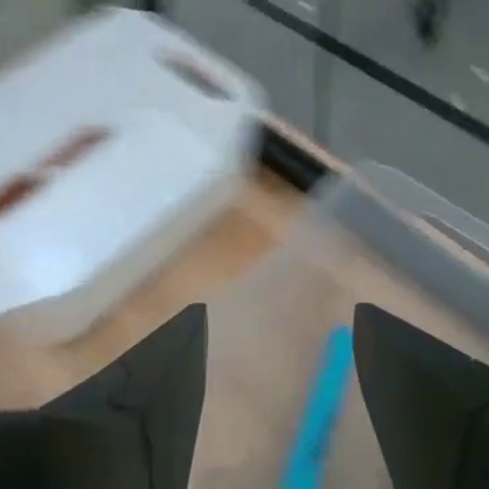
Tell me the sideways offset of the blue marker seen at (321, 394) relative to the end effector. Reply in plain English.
The lateral shift required before the jaws line up with the blue marker seen at (321, 394) is 3.2cm to the right.
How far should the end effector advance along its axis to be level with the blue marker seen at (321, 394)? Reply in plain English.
The gripper's remaining advance to be level with the blue marker seen at (321, 394) is 10.2cm.
